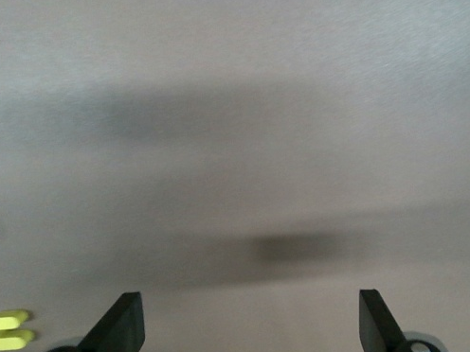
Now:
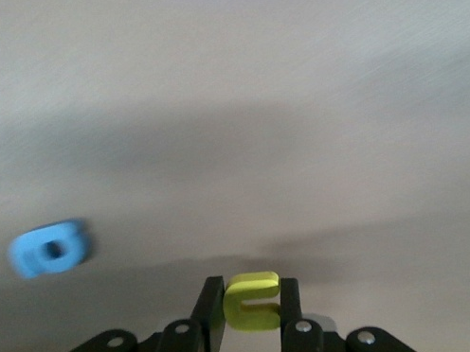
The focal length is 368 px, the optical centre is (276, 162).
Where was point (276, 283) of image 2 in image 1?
moved
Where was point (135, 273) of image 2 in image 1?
[24, 265]
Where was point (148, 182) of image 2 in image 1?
[33, 190]
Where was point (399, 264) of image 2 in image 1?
[244, 273]
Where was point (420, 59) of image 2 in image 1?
[258, 102]
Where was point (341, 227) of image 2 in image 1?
[194, 239]
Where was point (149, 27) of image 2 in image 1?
[29, 64]
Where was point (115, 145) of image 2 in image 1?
[4, 159]
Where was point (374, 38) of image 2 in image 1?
[218, 83]
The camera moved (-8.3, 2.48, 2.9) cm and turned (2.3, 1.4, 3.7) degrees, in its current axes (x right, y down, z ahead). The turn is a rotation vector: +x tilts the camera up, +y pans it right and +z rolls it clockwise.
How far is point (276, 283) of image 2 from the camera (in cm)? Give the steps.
Same point in image 1: it moved, so can't triangulate
Estimated depth ≈ 14.3 cm
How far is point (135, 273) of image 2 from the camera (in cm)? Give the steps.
Same point in image 1: (24, 265)
Lens distortion: small
Corrected for the turn = (24, 265) rotated by (-2.3, -1.4, -3.7) degrees = (15, 300)
Disparity in x = 15 - 135 = -120 px
Pixels from centre = 15 - 276 = -261 px
Depth = (focal length · move right - pixels from centre · move ahead) / disparity = (368 · (-8.3) - (-261) · 2.9) / (-120) = (-3054.4 - (-756.9)) / (-120) = -2297.5 / (-120) = 19.1 cm
